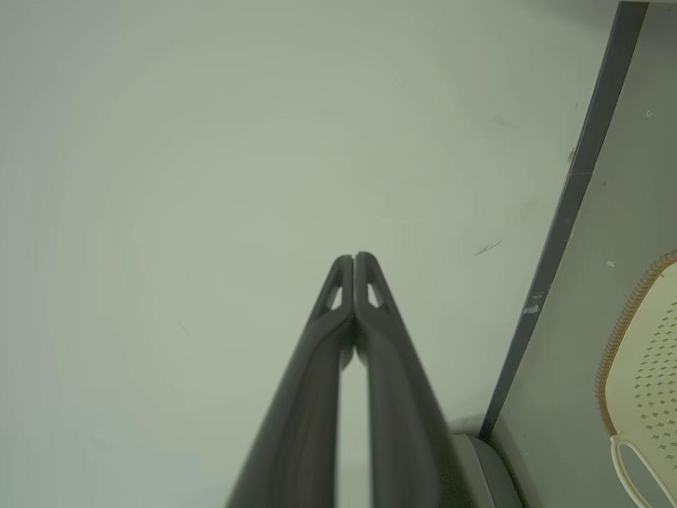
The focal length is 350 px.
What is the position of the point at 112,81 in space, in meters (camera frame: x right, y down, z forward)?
(-0.277, -0.212, 0.415)

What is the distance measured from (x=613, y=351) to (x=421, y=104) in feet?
1.367

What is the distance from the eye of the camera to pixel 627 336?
16.55 inches

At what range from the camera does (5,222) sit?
19.40 inches

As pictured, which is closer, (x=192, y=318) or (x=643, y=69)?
(x=643, y=69)

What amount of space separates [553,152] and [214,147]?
0.555m

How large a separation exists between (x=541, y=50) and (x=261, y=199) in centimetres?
46.0

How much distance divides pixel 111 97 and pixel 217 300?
359 millimetres

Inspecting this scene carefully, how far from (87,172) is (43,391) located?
435mm

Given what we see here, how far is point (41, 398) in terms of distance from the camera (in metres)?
0.620

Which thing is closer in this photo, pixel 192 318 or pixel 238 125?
pixel 238 125

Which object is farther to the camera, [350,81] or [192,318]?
[192,318]

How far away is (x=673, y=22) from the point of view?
0.399 metres

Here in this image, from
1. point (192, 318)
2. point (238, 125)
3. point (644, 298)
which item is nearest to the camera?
point (644, 298)

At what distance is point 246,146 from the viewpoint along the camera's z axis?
19.69 inches

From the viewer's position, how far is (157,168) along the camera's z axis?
1.610 ft

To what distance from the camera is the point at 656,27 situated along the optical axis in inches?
16.53

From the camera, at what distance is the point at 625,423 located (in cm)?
42.1

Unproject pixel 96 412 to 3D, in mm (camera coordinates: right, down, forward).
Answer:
(-471, 309, 665)

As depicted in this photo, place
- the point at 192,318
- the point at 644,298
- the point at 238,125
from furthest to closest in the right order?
the point at 192,318, the point at 238,125, the point at 644,298

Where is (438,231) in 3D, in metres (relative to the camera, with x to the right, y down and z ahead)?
(0.179, -0.040, 0.621)

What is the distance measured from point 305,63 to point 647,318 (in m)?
0.526

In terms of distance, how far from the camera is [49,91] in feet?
1.335
